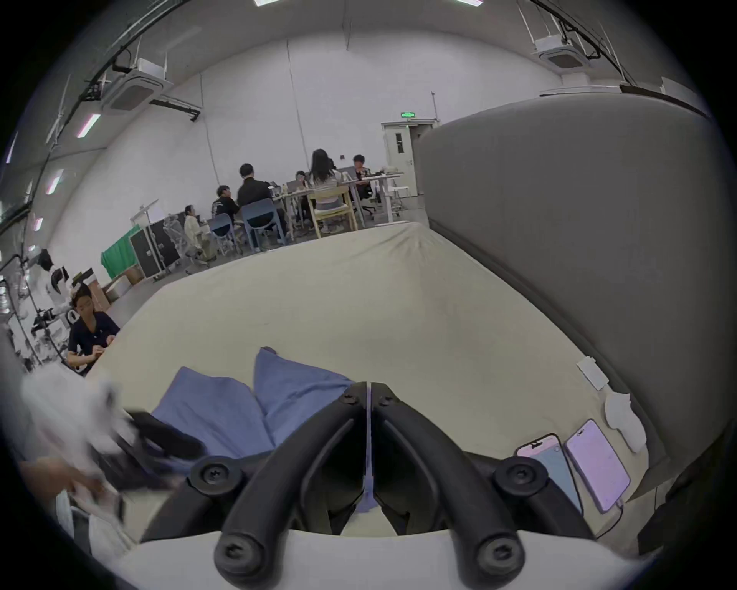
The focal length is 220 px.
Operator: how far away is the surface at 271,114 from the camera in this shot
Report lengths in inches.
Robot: It's 155.0in away.
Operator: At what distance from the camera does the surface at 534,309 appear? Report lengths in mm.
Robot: Roughly 449mm from the viewpoint.
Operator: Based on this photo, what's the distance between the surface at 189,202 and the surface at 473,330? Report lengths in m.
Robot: I'd say 7.406m.
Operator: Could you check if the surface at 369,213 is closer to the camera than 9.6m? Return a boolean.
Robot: True
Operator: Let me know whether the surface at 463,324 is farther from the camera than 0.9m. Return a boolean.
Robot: False
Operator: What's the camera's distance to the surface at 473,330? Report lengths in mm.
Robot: Maybe 445mm.
